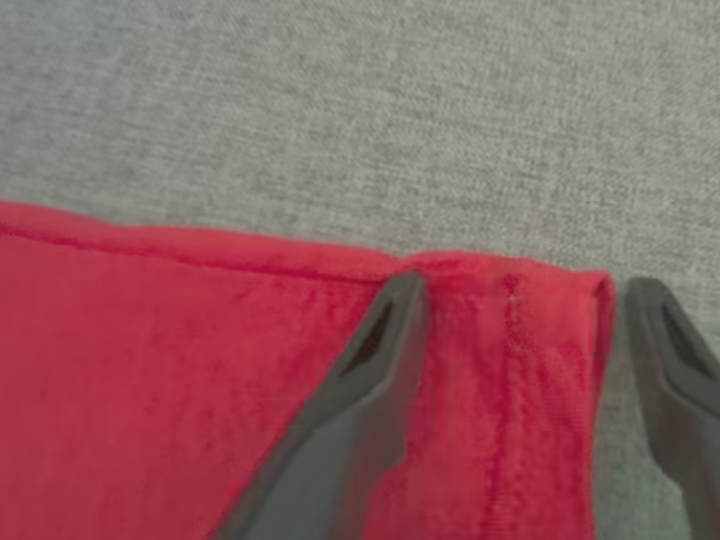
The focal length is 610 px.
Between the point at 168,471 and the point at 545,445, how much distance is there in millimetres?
56

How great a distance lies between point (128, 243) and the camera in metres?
0.111

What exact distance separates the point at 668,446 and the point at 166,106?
0.325ft

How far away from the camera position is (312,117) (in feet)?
0.365

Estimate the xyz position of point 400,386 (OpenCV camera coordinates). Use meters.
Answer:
(0.006, 0.016, 0.086)

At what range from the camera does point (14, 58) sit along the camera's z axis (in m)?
0.124

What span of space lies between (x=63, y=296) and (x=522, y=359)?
0.244ft

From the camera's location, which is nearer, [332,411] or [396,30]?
[332,411]

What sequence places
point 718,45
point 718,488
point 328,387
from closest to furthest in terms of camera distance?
point 718,488, point 328,387, point 718,45

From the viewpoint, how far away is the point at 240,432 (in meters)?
0.100

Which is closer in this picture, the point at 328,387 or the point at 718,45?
the point at 328,387

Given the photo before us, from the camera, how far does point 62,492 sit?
0.332ft

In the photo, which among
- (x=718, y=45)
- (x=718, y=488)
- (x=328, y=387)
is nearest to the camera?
(x=718, y=488)

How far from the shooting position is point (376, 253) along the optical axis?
0.335 ft

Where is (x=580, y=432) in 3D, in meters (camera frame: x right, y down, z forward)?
(0.034, 0.025, 0.091)

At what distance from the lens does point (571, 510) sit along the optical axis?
8.8 cm

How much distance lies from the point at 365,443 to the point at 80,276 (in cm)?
5.9

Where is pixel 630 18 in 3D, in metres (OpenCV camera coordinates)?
(0.052, -0.049, 0.109)

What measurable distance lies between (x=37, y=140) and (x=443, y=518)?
0.305ft

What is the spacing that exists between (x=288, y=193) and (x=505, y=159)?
0.037m

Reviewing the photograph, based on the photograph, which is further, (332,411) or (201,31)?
(201,31)

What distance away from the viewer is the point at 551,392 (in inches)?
3.67

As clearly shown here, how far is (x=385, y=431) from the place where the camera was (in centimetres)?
8.3
